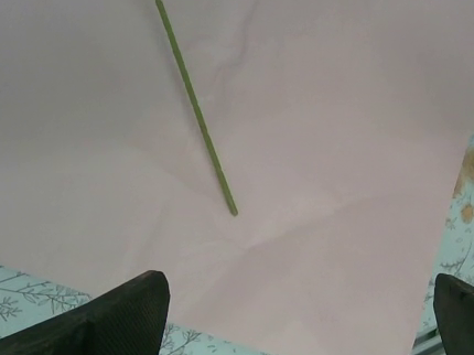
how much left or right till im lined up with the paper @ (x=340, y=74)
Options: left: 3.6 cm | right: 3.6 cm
right: 3.6 cm

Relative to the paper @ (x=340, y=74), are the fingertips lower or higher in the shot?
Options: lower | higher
lower

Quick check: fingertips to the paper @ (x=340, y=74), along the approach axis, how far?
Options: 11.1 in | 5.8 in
11.1 in

